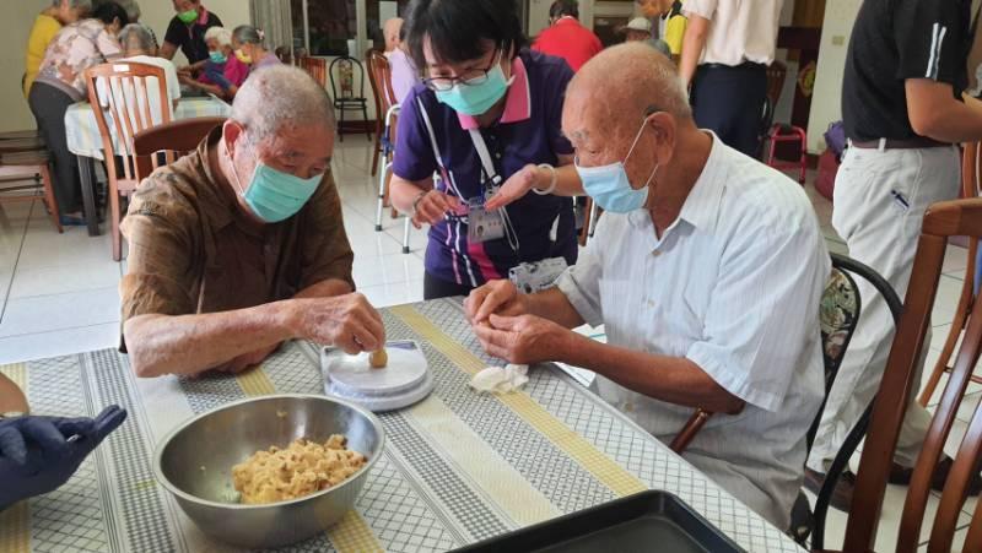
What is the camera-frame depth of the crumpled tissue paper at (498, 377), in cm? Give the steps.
Edge pixels: (469, 383), (528, 376)
Actual size parallel to the image plane ≈ 10.5 cm
Size in the image = √((528 − 469)² + (383 − 376)²) = 59 px
Focal length ≈ 730 px
Depth = focal length × actual size / size in the image = 730 × 10.5 / 59 = 129.9 cm
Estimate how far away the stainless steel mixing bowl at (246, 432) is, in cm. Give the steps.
Edge pixels: (154, 456), (379, 456)
Actual size parallel to the image plane ≈ 30.7 cm
Size in the image = 379 − 154 = 225 px
Depth = focal length × actual size / size in the image = 730 × 30.7 / 225 = 99.6 cm
